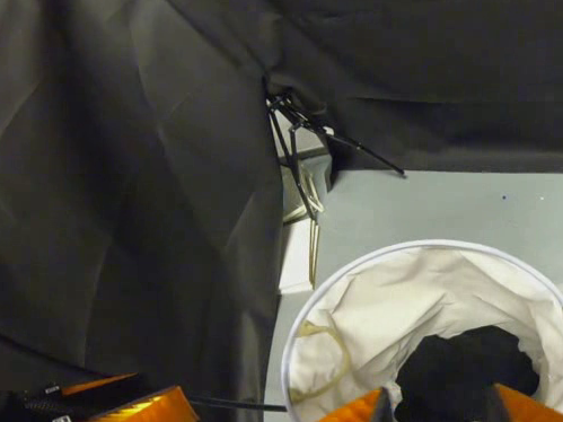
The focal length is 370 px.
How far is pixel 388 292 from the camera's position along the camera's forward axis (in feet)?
2.143

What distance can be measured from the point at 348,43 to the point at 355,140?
0.406m

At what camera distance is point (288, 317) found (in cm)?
119.7

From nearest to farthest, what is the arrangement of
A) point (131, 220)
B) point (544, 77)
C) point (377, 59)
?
point (544, 77)
point (377, 59)
point (131, 220)

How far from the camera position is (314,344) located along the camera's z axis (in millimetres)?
630

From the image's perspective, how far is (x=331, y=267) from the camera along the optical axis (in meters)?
1.169

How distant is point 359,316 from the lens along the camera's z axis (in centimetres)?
67.0

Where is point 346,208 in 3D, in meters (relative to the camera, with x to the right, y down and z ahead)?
(0.228, -0.011, 1.246)

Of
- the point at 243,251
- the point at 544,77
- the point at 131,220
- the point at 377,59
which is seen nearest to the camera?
the point at 544,77

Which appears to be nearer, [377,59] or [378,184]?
[377,59]

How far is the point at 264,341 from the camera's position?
1207mm

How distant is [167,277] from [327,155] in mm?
737

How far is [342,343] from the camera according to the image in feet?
2.155

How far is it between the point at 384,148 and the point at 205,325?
847 millimetres

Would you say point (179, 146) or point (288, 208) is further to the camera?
point (288, 208)

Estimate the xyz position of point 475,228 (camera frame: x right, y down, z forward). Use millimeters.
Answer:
(564, 57, 942)

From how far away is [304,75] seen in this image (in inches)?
37.88

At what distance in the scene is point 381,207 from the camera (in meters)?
1.167

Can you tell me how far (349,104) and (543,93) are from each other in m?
0.545

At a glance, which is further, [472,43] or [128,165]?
[128,165]

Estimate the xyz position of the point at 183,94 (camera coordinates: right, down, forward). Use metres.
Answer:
(-0.281, -0.329, 0.878)

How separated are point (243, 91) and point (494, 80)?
65.2 centimetres

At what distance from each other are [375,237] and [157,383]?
2.754 ft
